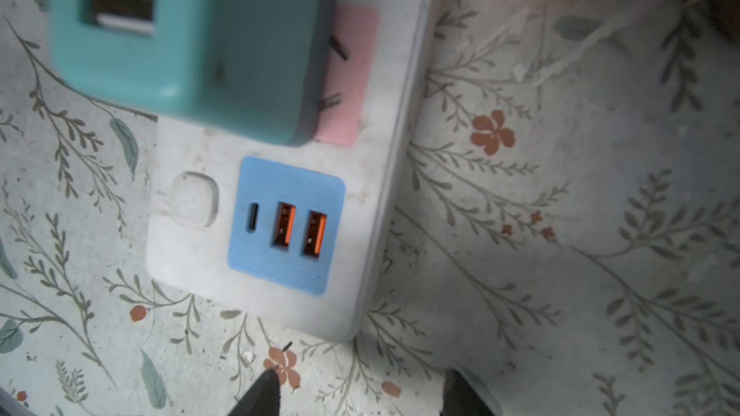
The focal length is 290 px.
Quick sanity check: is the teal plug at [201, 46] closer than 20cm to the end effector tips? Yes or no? yes
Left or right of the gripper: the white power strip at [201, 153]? left
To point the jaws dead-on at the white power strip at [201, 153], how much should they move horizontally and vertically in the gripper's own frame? left by 5.1cm; up by 6.6cm
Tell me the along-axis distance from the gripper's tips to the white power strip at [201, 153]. approx. 2.6cm
